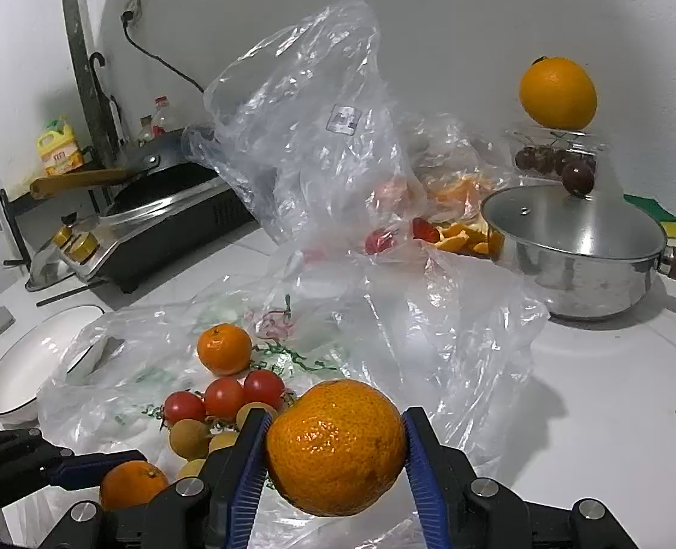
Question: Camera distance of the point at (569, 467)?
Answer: 0.152 meters

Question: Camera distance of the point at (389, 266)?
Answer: 0.186 meters

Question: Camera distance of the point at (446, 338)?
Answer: 0.145 meters

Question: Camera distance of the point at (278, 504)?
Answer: 0.163 meters

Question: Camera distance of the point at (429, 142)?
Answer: 0.401 meters

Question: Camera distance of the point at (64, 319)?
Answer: 0.356 meters

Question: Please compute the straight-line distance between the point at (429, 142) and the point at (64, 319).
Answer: 0.478 meters

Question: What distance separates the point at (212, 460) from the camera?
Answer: 0.085 meters

